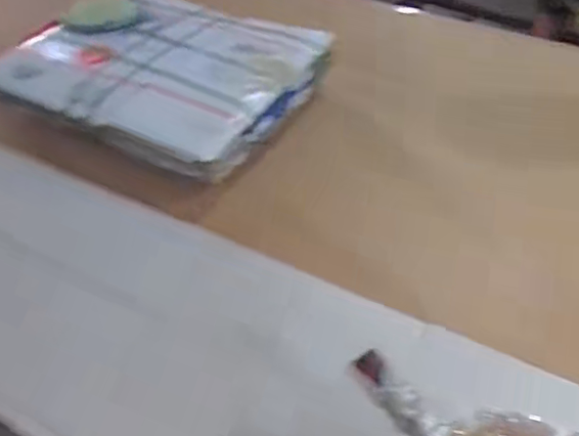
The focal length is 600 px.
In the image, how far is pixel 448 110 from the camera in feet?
4.012

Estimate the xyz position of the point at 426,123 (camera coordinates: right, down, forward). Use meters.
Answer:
(0.275, -0.190, 1.208)

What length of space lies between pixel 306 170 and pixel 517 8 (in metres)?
1.586

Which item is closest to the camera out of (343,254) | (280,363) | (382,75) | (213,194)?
(280,363)

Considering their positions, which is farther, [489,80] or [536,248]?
[489,80]

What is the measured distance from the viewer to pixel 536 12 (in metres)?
2.160

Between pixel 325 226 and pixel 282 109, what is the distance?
21.6 centimetres

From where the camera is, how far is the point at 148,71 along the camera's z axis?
1.028 m

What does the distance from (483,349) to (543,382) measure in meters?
0.081

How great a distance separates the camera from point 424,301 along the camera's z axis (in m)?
1.031

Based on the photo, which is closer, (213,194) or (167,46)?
(213,194)

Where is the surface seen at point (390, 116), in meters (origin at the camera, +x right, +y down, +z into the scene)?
(0.200, -0.202, 1.193)

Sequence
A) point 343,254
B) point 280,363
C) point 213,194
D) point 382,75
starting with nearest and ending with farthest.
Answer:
point 280,363 < point 213,194 < point 343,254 < point 382,75

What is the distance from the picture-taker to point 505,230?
1.067 m

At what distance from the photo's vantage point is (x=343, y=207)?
103.0 centimetres

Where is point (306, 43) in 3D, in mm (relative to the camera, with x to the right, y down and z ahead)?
(31, -319, 1110)

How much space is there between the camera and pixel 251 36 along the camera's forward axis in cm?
111.3

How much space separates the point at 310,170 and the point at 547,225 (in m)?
0.443

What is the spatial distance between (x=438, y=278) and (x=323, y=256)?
0.692 ft

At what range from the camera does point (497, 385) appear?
0.751 meters

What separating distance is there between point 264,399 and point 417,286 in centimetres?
39.0

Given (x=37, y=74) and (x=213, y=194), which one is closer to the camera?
(x=213, y=194)

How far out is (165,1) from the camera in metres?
1.321
